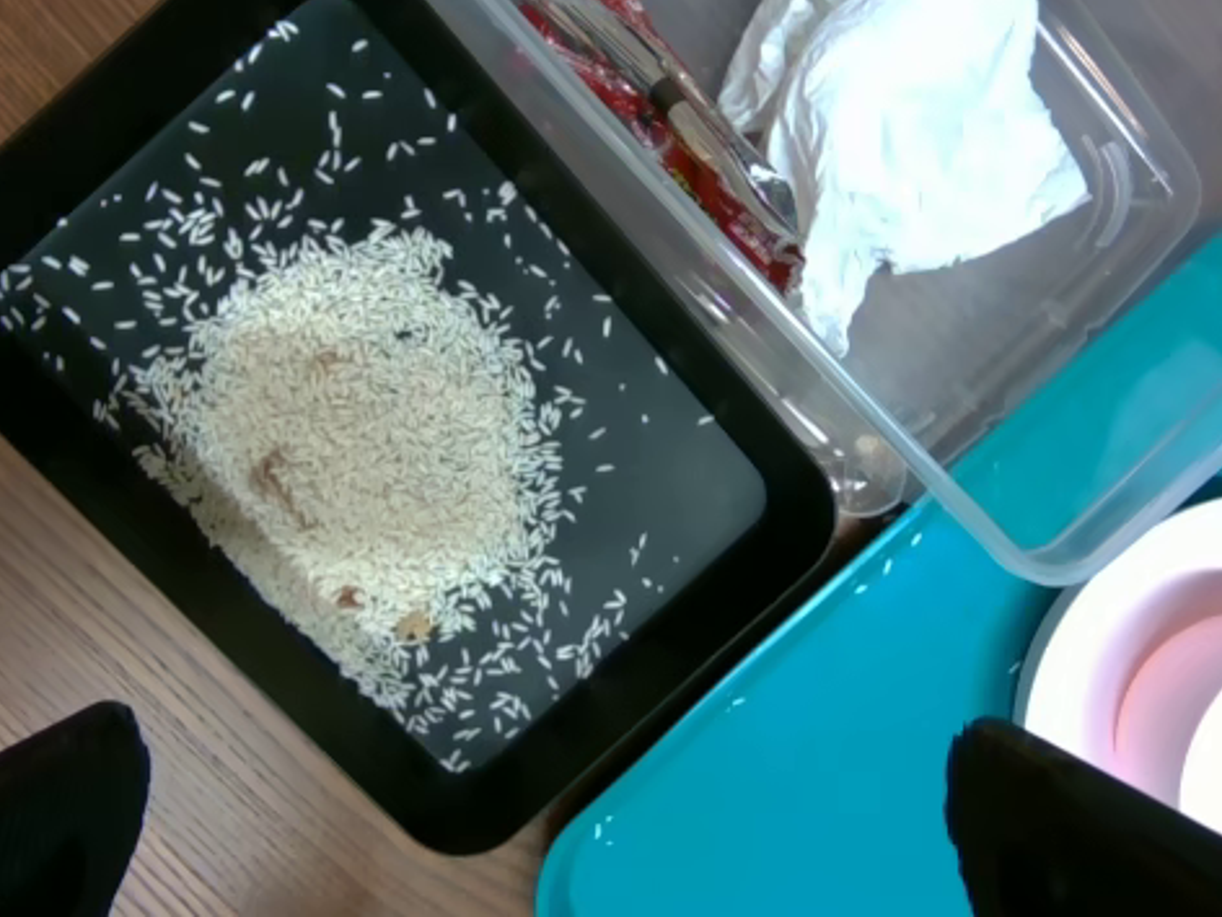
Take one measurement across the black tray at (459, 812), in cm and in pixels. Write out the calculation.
Real span: about 28.9 cm
Edges: (84, 78), (653, 719)
Apparent span = sqrt((653 - 84)^2 + (719 - 78)^2) = 857 px
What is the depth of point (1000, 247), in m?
0.32
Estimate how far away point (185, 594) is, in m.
0.29
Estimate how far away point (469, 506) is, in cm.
31.4
